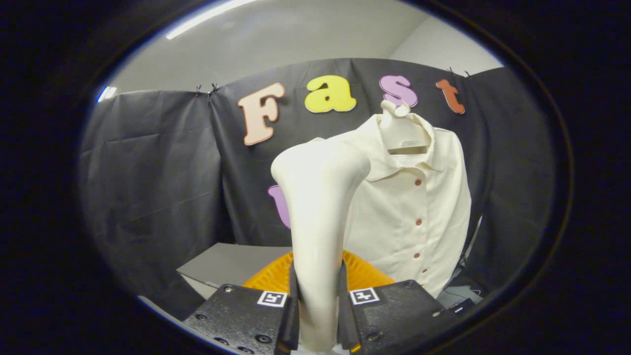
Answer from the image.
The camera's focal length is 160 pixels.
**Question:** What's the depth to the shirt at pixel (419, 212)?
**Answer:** 28.1 cm.

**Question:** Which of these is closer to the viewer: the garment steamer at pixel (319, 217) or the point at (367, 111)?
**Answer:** The garment steamer at pixel (319, 217).

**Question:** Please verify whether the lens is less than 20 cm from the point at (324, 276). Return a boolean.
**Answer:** True

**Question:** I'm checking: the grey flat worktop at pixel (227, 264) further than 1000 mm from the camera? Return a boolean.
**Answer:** False

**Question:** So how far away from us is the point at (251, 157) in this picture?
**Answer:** 73.0 cm.

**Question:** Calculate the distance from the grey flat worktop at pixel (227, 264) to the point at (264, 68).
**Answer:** 109.2 cm.

